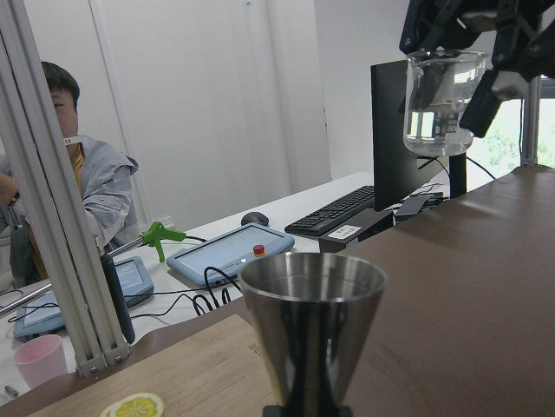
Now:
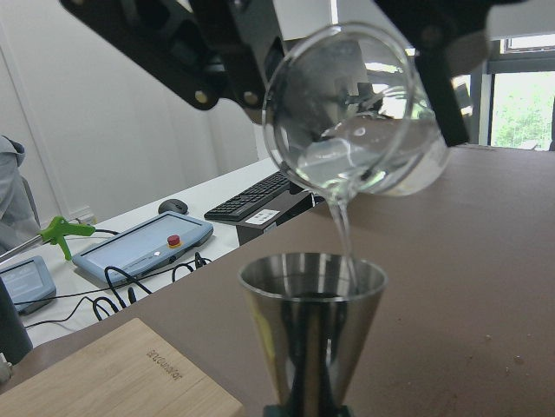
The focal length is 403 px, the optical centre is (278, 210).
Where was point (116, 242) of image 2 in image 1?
[205, 249]
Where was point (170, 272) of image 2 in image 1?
hidden
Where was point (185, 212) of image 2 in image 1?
[266, 224]
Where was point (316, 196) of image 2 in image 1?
[397, 215]
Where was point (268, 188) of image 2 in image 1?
[347, 206]
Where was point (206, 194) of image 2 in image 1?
[286, 209]
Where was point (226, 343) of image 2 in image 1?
hidden
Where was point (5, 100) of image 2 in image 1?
[107, 117]
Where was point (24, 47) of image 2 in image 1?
[126, 70]
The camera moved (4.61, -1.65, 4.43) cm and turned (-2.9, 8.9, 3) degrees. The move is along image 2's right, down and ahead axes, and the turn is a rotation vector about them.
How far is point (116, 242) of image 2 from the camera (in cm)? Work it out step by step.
In image 1: (205, 249)
Lens distortion: small
With the camera's turn undone = (205, 249) rotated by (2.9, -8.9, -3) degrees = (140, 235)
Parallax in x = 140 − 116 = 24 px
Pixels from centre = 140 − 278 = -138 px
Depth = (focal length × move right − pixels from centre × move ahead) ÷ parallax = (403 × 4.61 − (-138) × 4.43) ÷ 24 = (1857.83 − (-611.34)) ÷ 24 = 2469.17 ÷ 24 = 102.9 cm
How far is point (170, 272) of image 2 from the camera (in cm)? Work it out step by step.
In image 1: hidden, so can't triangulate
Estimated depth ≈ 90.6 cm
